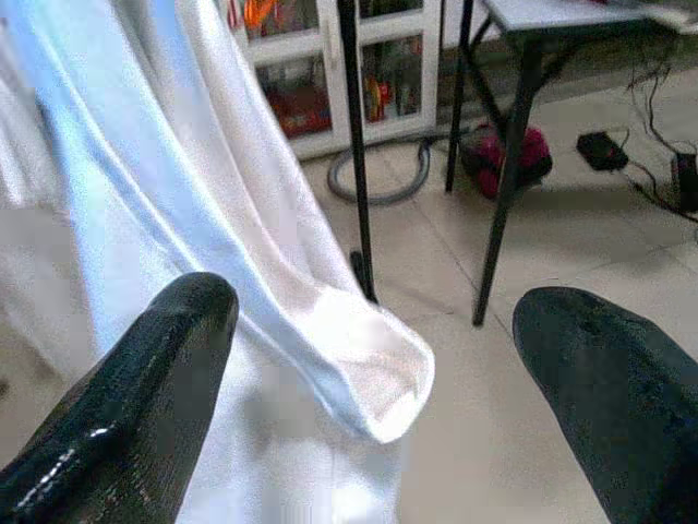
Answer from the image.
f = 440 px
If you measured from the camera, would the spot at (153, 499) or the spot at (554, 322) be closer?
A. the spot at (554, 322)
B. the spot at (153, 499)
Answer:
B.
Need depth of the spot at (577, 409) from the camera.
A. 174 millimeters
B. 18 millimeters
C. 82 millimeters
D. 39 millimeters
Answer:
C.
What's the 3D distance the spot at (554, 322) to the spot at (153, 499)?
A. 76 millimeters
B. 124 millimeters
Answer:
A.
Identify whichever of the spot at (568, 424) and the spot at (81, 390) lies farther from the camera.
A. the spot at (81, 390)
B. the spot at (568, 424)
Answer:
B.
Would the spot at (591, 373) be farther from the viewpoint than the spot at (461, 269)?
A. Yes
B. No
Answer:
B.
Compute the norm of the vector from the spot at (591, 373) to the spot at (577, 409).
Answer:
9 millimeters
